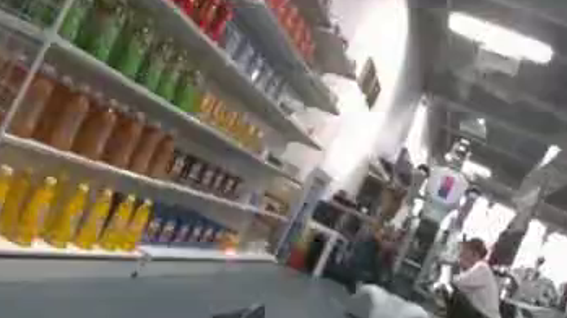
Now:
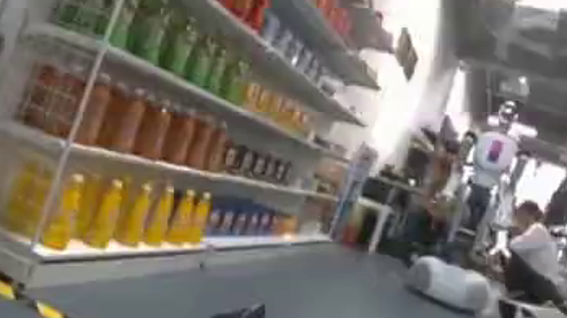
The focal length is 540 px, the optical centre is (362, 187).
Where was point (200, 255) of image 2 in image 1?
[134, 263]
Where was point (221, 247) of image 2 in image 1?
[158, 257]
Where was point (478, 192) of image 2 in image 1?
[427, 225]
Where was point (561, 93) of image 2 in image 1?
[517, 137]
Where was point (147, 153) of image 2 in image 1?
[87, 152]
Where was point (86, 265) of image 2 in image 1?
[5, 262]
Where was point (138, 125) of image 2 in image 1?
[81, 123]
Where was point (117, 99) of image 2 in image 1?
[60, 94]
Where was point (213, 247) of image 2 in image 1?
[149, 256]
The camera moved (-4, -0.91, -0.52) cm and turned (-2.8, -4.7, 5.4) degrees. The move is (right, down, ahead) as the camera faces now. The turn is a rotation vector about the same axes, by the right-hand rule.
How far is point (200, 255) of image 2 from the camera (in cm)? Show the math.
Match in image 1: (134, 263)
Lens distortion: small
With the camera's turn undone = (134, 263) rotated by (2.8, 4.7, -5.4) degrees = (192, 253)
Shift in x = 192 − 200 = -8 px, too small to triangulate
Estimated depth ≈ 256.6 cm
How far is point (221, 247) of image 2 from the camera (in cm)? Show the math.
Match in image 1: (158, 257)
Lens distortion: small
With the camera's turn undone = (158, 257) rotated by (2.8, 4.7, -5.4) degrees = (214, 245)
Shift in x = 214 − 221 = -7 px, too small to triangulate
Estimated depth ≈ 275.7 cm
